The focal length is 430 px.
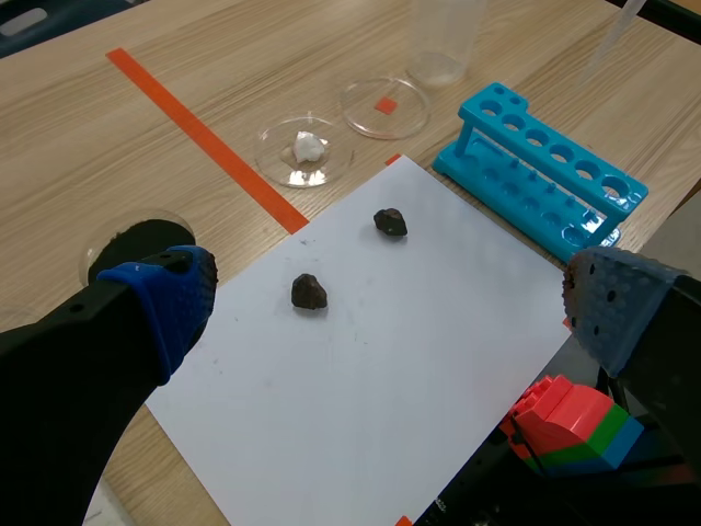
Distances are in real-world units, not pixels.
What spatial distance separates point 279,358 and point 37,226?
0.238 metres

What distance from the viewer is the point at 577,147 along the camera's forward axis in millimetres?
323

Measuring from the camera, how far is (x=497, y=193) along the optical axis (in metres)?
0.370

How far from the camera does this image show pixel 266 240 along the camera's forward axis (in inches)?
13.99

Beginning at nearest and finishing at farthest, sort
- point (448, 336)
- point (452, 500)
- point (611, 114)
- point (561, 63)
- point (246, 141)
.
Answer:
point (452, 500) < point (448, 336) < point (246, 141) < point (611, 114) < point (561, 63)

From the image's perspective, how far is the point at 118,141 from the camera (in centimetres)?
40.4

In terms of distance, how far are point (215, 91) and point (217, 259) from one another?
20.8 centimetres

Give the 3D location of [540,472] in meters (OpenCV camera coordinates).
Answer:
(0.122, 0.132, 0.279)

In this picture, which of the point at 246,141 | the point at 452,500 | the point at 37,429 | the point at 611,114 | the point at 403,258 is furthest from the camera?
the point at 611,114

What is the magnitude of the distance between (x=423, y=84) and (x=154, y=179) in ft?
0.960

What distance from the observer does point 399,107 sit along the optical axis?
0.446 m

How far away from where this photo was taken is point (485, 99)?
1.133ft

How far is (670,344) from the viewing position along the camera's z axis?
7.8cm

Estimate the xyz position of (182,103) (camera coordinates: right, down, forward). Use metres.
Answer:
(-0.175, -0.171, 0.436)

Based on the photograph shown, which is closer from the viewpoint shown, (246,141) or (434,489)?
(434,489)

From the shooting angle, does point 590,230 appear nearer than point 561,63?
Yes

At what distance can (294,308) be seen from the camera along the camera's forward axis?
1.066ft

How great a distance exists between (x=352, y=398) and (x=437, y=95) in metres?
0.332

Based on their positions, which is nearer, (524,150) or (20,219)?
(524,150)

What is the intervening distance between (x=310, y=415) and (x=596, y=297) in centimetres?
22.6

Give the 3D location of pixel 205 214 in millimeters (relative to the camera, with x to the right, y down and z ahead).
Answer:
(-127, -48, 367)

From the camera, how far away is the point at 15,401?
6.0 cm

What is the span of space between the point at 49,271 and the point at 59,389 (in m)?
0.328
